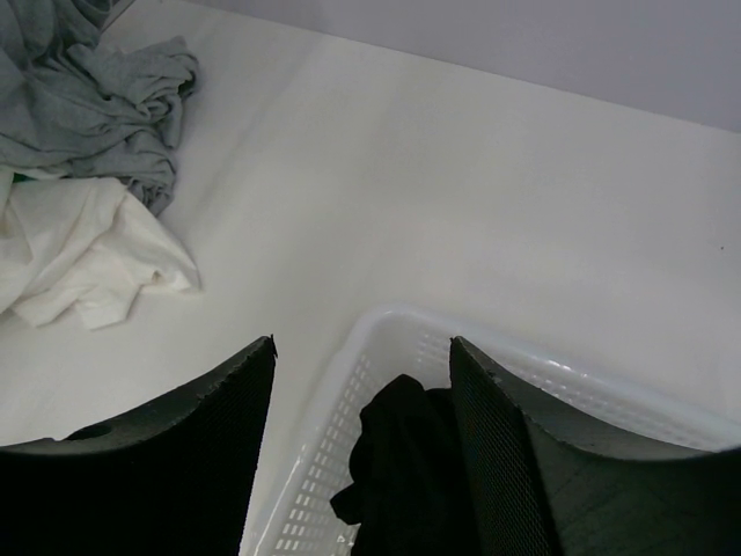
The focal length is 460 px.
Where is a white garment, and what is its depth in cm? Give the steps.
Position in the image: (83, 246)
Edge pixels: (99, 178), (99, 327)
Span in the image = 327 − 178 = 149 px
Physical span ≈ 17.1 cm
Distance from the camera = focal length × physical span ÷ span in the image = 460 × 17.1 ÷ 149 = 52.8 cm
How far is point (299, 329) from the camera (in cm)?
47.8
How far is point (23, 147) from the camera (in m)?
0.485
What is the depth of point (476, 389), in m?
0.112
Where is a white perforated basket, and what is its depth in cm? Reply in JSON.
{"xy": [395, 341], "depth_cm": 38.7}
